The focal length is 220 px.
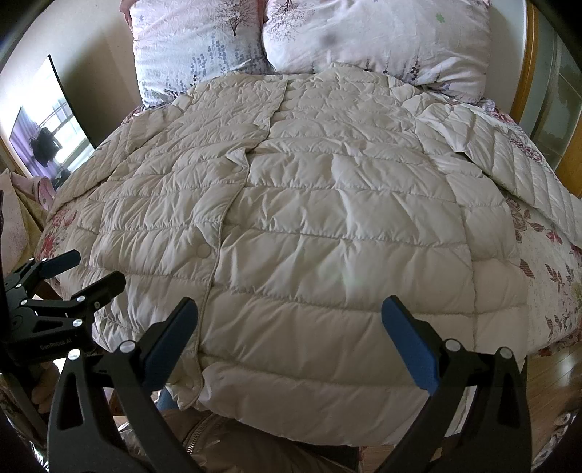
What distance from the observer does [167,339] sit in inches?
2.92

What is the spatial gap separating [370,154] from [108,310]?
28.3 centimetres

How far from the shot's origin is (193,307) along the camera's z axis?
0.335ft

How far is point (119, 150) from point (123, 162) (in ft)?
0.219

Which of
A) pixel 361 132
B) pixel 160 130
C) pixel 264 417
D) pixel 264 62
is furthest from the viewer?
pixel 264 62

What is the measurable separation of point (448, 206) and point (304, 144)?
5.84 inches

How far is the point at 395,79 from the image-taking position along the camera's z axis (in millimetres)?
318

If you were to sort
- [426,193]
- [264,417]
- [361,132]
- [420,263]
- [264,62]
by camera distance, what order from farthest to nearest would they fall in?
[264,62], [361,132], [426,193], [420,263], [264,417]

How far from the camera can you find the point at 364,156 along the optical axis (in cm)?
19.1

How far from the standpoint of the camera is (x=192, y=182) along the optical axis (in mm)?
202

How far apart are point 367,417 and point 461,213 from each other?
167 millimetres

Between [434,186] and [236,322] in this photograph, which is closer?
[236,322]

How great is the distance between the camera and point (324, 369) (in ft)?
0.352

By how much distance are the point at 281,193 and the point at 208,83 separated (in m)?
0.395

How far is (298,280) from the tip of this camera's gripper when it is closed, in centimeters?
1.4

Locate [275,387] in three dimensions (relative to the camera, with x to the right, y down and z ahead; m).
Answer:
(-0.008, 0.083, 0.106)

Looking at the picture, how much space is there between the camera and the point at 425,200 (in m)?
0.154

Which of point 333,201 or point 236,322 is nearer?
point 236,322

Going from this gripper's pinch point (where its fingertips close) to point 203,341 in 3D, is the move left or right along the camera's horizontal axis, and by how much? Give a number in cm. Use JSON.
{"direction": "left", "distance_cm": 5.6}

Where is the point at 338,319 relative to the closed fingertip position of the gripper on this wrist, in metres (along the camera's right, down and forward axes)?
(0.026, 0.009, -0.009)

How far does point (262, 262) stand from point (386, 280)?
8.0cm

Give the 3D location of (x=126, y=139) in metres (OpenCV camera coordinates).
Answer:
(-0.325, -0.198, 0.323)

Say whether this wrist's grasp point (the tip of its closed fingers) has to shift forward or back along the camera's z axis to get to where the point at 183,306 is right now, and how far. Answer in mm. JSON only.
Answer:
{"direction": "back", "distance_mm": 35}

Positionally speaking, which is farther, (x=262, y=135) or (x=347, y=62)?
(x=347, y=62)

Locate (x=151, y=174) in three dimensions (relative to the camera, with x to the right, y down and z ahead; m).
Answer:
(-0.183, -0.085, 0.244)

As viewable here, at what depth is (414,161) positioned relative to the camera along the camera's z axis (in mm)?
183

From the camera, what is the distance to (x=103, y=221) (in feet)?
0.703
